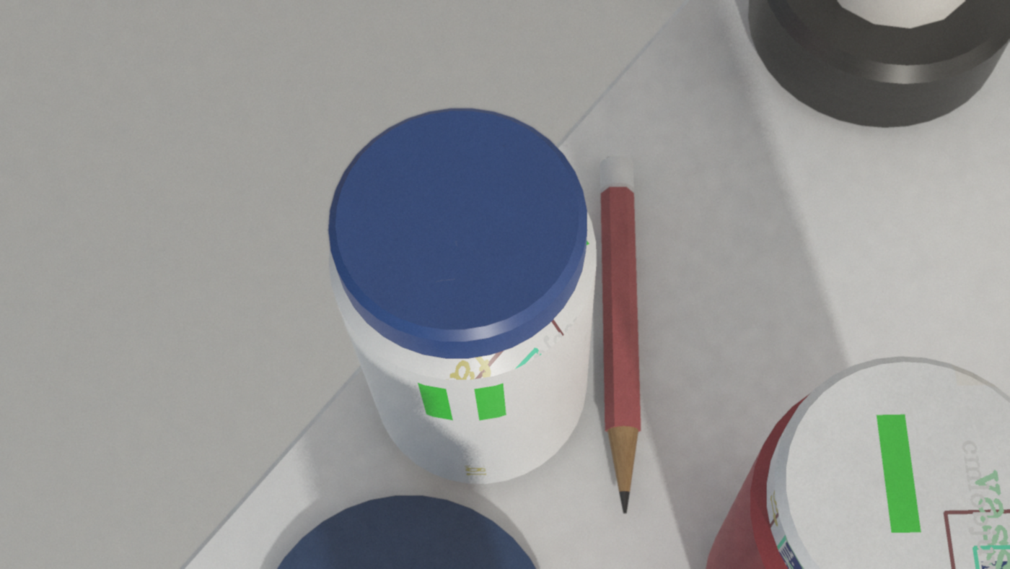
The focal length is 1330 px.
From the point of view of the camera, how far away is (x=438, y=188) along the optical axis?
305 mm

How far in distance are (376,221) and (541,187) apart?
0.126 feet

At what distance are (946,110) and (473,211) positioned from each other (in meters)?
0.206

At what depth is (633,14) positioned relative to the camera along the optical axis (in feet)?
4.958

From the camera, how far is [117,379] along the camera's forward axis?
1.355 metres

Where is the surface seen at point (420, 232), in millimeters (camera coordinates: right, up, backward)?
(-19, 12, -300)

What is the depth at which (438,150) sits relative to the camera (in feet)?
1.012

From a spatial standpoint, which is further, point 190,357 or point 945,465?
point 190,357

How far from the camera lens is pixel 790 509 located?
27.0cm

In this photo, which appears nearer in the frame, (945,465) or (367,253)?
(945,465)

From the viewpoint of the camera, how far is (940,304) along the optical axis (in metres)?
0.416

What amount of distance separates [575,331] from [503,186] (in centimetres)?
4.1

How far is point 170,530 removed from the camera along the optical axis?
129.2 centimetres

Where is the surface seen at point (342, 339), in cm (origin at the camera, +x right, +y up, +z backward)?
(-16.7, -5.6, -136.5)

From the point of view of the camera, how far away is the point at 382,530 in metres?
0.389

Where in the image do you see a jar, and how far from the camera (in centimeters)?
[467, 289], 29.4 centimeters

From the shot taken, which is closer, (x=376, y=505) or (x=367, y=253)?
(x=367, y=253)
